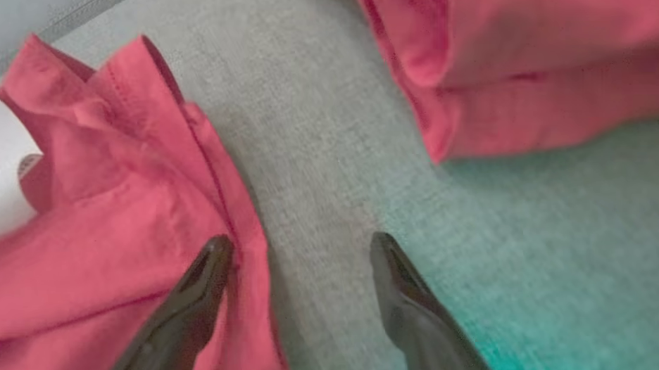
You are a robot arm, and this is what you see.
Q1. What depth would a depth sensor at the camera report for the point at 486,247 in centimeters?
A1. 9.2 cm

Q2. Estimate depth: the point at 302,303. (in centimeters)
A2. 9.2 cm

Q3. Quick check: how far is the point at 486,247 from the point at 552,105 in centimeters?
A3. 3.7 cm

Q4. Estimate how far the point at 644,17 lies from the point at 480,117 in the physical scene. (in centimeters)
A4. 3.5 cm

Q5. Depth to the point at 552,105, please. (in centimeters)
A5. 8.9 cm

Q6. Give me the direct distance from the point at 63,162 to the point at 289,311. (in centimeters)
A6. 10.5 cm

